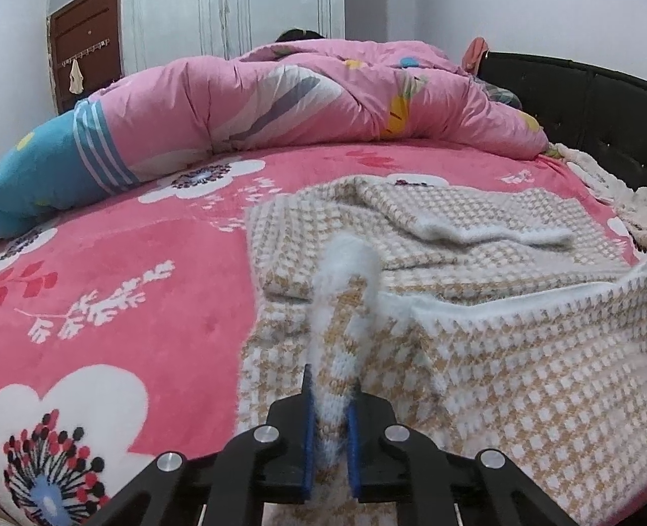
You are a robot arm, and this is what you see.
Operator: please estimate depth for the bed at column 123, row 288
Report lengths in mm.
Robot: 259 mm
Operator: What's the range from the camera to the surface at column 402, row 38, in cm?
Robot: 220.6 cm
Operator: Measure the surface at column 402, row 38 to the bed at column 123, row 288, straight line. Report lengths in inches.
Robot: 117.6 in
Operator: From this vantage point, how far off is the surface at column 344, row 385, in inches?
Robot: 3.8 in
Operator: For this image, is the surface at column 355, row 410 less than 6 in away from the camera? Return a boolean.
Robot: True
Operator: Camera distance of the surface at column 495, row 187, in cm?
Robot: 48.0 cm
